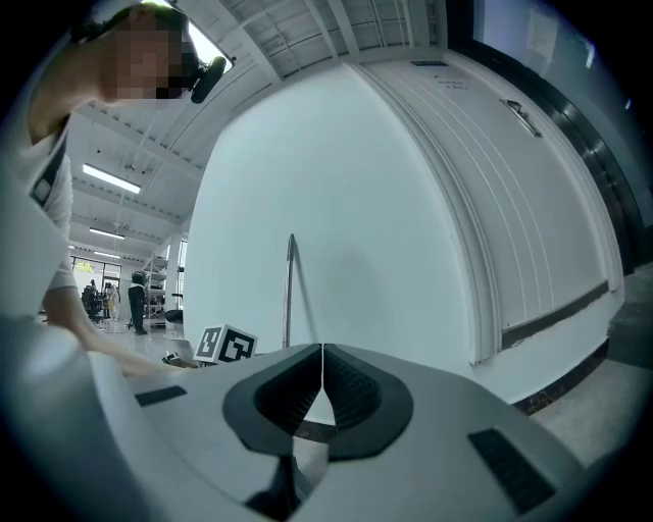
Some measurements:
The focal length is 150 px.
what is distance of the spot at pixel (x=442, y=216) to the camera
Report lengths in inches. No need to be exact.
15 in
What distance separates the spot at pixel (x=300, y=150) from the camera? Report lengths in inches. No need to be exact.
23 in
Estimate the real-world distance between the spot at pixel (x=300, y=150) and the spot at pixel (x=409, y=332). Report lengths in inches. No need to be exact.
31 in
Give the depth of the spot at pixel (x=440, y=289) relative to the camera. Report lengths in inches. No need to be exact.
14 in
